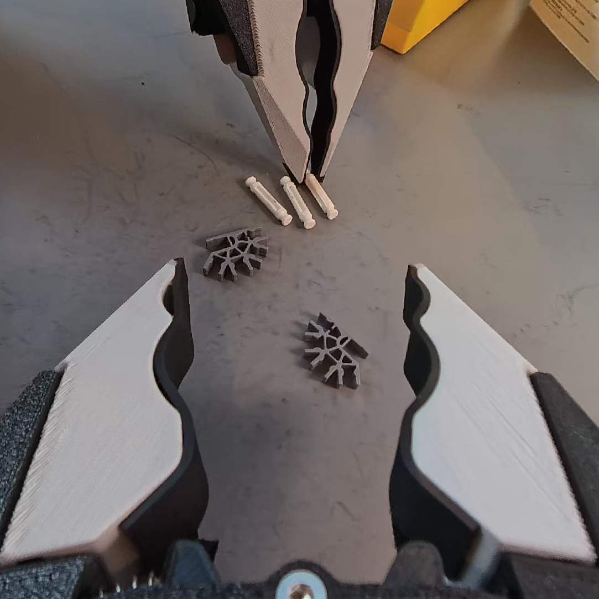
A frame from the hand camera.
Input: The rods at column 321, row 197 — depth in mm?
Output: 236 millimeters
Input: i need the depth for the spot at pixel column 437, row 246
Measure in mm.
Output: 236 millimeters
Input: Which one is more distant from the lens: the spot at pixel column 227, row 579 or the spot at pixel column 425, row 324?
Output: the spot at pixel column 227, row 579
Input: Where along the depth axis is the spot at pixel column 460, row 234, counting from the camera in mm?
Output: 242 millimeters
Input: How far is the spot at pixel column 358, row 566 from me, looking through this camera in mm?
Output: 155 millimeters
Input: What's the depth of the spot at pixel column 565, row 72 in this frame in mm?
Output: 340 millimeters
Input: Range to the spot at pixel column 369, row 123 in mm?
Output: 280 millimeters
